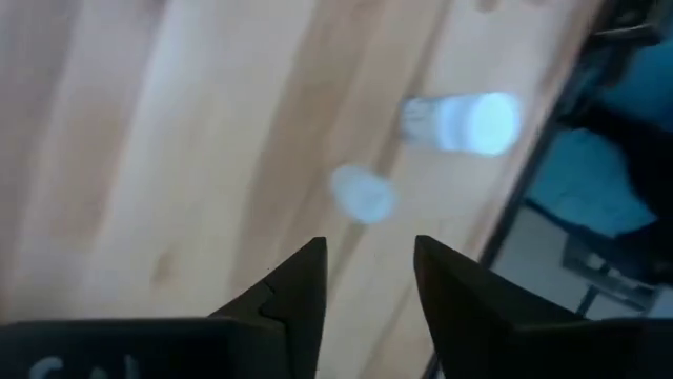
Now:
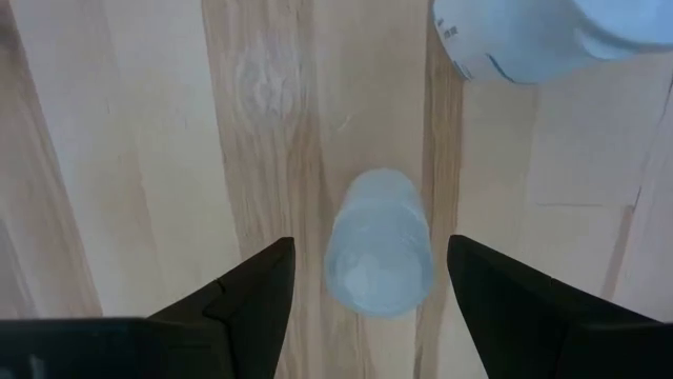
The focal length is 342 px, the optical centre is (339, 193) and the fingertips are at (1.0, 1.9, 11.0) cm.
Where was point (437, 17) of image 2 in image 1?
[411, 108]
